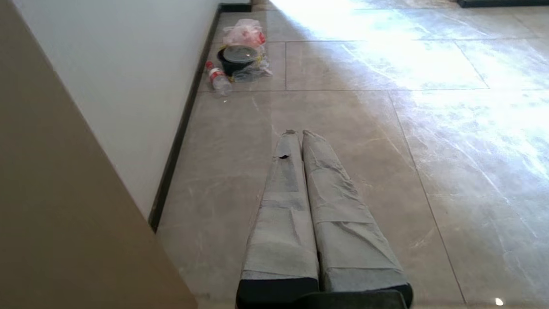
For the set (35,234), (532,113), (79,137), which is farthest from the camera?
(532,113)

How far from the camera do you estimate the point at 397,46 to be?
1.509m

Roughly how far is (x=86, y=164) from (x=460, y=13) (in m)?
2.026

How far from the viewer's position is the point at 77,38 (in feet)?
1.785

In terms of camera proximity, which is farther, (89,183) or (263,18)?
(263,18)

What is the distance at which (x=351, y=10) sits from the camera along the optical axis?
1801mm

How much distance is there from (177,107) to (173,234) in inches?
17.34

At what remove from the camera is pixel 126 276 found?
1.250 feet

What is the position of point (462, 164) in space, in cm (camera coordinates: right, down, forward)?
(59.0, 3.1, 99.7)

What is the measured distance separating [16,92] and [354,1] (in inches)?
77.98

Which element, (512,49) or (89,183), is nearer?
(89,183)

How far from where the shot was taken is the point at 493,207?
34.79 inches

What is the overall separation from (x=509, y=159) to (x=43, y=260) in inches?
47.27

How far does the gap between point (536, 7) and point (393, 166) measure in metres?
1.590

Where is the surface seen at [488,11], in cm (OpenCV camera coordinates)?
(118.0, -78.5, 175.2)

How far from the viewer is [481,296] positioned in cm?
71.9

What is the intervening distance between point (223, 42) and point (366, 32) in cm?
72.6

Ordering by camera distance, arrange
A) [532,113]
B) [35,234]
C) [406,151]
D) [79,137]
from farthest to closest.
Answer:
[532,113] > [406,151] > [79,137] > [35,234]

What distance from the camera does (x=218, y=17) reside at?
69.38 inches

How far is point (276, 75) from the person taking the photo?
136.6cm

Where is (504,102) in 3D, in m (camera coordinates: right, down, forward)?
(0.874, -0.198, 1.204)

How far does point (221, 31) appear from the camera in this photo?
1668 mm

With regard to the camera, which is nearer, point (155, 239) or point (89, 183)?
point (89, 183)
